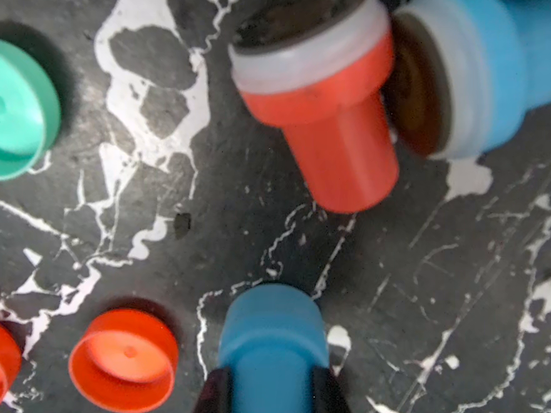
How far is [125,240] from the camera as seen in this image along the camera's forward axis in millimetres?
96

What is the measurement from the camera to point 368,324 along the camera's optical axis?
0.344ft

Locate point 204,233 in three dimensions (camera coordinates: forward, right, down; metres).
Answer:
(0.094, -0.016, 0.005)

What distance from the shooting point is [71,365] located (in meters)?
0.108

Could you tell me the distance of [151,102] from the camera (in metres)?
0.080

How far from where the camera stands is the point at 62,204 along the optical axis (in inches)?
3.61

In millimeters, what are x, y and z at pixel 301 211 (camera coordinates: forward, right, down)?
(91, 6, 1)

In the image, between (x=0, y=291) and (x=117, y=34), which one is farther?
(x=0, y=291)

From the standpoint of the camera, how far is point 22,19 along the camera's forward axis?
73 mm

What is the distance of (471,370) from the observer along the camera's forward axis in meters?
0.113

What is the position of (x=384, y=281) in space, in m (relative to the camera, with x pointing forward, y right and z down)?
(0.099, 0.025, 0.015)

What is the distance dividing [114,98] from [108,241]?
3.2 centimetres

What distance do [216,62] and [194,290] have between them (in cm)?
5.1

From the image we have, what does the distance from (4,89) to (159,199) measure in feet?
0.114

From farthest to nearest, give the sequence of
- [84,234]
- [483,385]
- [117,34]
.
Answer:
[483,385], [84,234], [117,34]

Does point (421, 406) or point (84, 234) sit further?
point (421, 406)

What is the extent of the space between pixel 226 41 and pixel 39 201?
0.172 feet

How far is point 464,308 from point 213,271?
0.196 feet

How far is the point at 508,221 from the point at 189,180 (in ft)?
0.226

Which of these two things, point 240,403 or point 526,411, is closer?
point 240,403

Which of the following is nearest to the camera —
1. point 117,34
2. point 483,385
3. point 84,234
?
point 117,34

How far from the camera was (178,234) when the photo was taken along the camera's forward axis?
0.095 metres

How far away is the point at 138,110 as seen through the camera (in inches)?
3.20
